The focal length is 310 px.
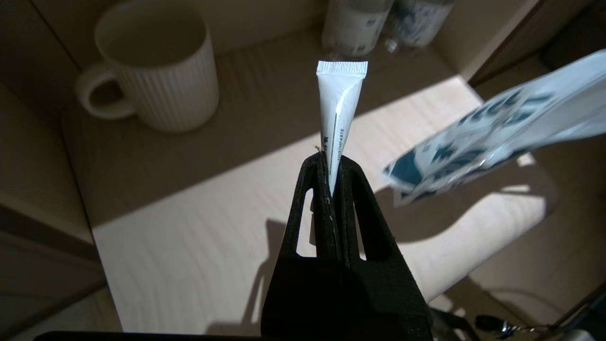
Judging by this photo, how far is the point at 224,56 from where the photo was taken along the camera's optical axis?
376mm

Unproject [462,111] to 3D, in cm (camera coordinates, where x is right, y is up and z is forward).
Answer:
(20.2, 8.2, 38.9)

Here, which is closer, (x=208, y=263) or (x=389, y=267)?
(x=389, y=267)

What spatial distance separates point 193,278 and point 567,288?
1387mm

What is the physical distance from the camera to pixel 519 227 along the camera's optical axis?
0.34m

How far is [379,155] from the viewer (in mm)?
344

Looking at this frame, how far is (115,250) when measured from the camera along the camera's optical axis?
0.876 ft

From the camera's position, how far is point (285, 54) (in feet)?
1.28

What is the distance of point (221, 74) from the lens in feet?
1.20

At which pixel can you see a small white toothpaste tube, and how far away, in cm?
(340,109), 11.2 cm

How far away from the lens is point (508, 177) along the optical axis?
0.36 metres

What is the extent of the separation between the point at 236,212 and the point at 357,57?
0.780 ft

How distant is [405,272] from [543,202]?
37.0 centimetres

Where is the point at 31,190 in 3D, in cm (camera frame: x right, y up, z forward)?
(-19.2, -1.0, 21.5)

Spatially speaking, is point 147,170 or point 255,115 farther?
point 255,115

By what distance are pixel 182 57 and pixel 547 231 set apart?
4.672ft

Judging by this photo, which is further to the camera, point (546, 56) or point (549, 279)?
point (546, 56)

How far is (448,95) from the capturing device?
39.8 centimetres
